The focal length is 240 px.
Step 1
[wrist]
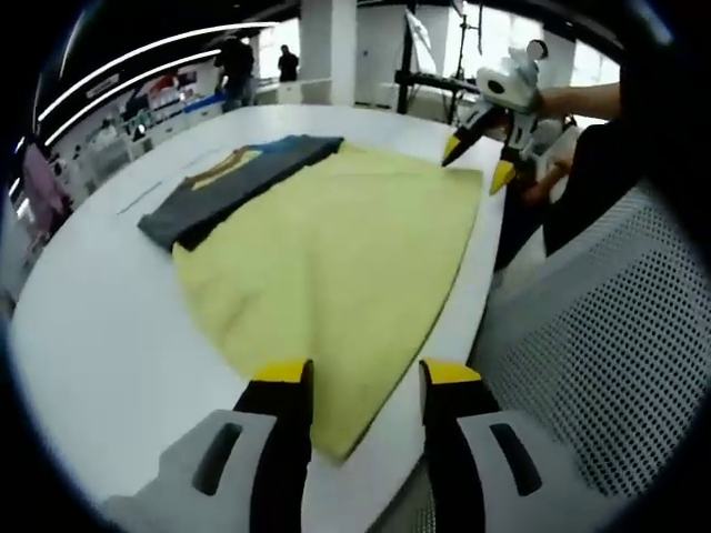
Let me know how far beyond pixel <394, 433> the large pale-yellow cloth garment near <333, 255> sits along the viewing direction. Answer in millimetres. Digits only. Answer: 88
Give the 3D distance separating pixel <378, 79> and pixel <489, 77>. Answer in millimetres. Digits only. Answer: 5019
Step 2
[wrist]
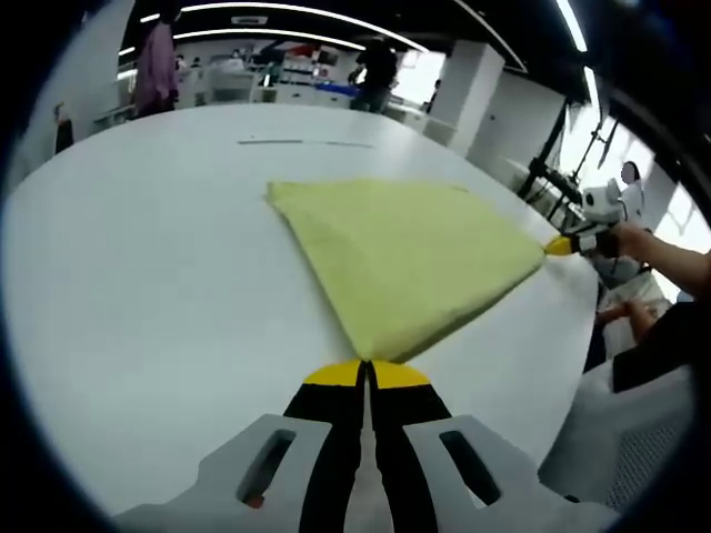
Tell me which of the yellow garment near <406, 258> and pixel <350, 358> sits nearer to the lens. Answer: pixel <350, 358>
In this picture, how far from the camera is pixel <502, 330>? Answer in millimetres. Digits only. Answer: 184
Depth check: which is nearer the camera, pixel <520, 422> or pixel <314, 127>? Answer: pixel <520, 422>
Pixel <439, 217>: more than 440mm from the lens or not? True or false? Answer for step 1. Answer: False
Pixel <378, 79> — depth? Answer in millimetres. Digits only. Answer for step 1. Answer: 3778
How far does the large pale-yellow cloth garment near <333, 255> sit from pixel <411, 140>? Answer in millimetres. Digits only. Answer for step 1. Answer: 348
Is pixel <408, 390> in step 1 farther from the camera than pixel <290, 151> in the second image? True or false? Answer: False
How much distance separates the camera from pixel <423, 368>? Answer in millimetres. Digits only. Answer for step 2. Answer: 142
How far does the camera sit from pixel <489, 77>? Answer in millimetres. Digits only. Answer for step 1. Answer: 186
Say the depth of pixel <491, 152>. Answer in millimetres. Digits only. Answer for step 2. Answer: 4075
